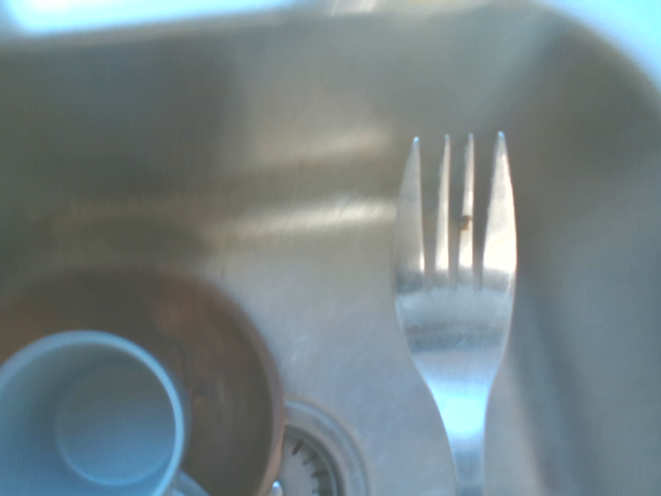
Hey, which is nearer the camera, the point at 136,240 or the point at 592,188? Answer in a sentence.
=> From the camera's viewpoint, the closer of the point at 136,240 and the point at 592,188 is the point at 592,188.
Depth order question: does the point at 653,426 come after the point at 261,307 going away from the camera?
=> No
which one is more distant the point at 261,476 or the point at 386,398
Answer in a sentence.
=> Checking the point at 261,476 against the point at 386,398, the farther from the camera turns out to be the point at 386,398.
How far does the point at 386,398 sit from the point at 252,206? Answer in a sentence.
=> The point at 386,398 lies at a distance from the point at 252,206 of about 5.8 inches.
